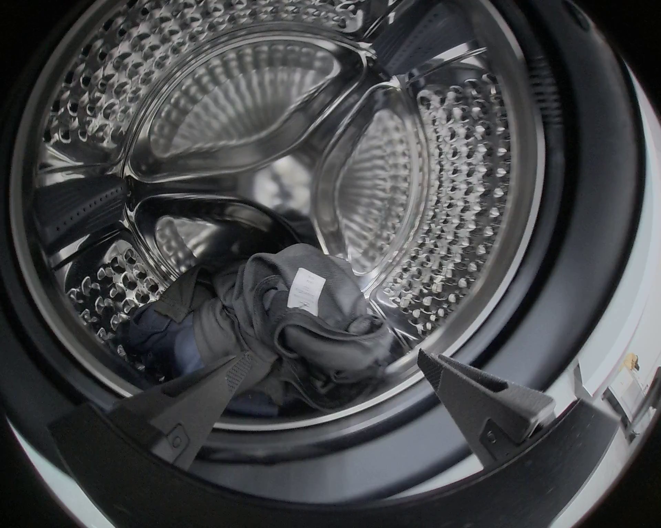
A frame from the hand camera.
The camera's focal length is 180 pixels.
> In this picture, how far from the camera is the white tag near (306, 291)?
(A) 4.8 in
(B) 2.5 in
(A)
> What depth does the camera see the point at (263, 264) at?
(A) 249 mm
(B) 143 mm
(B)
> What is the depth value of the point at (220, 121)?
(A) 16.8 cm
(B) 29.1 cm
(A)
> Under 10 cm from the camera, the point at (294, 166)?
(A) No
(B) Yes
(A)
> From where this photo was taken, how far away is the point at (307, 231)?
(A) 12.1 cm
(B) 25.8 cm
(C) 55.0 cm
(B)
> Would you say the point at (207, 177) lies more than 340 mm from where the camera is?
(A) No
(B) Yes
(A)
